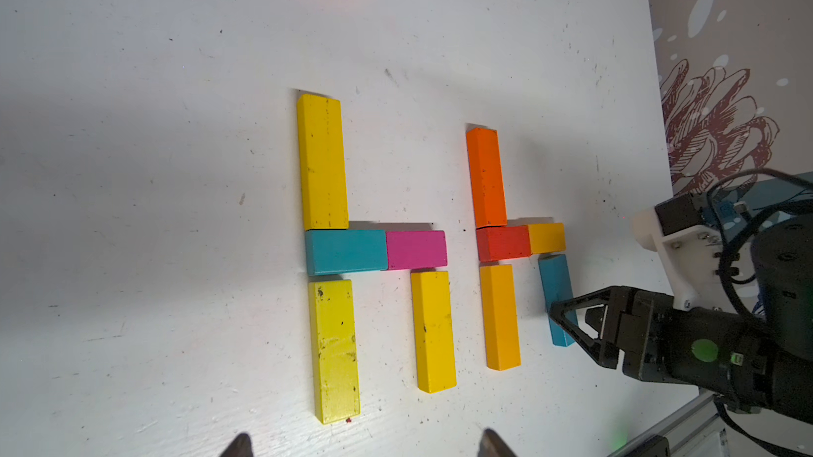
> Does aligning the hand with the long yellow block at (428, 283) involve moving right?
yes
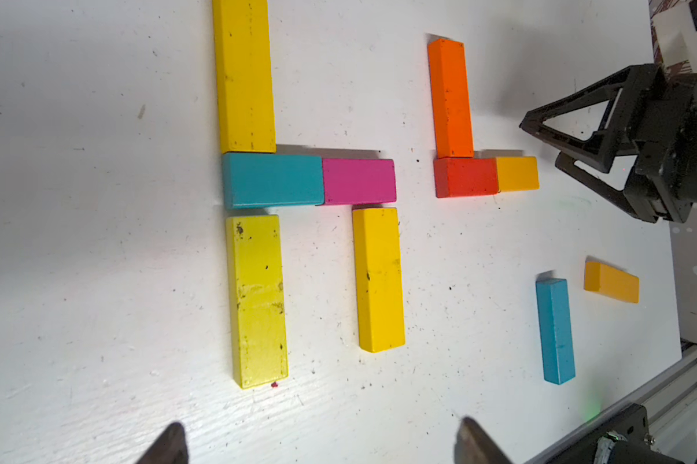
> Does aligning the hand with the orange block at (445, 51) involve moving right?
yes
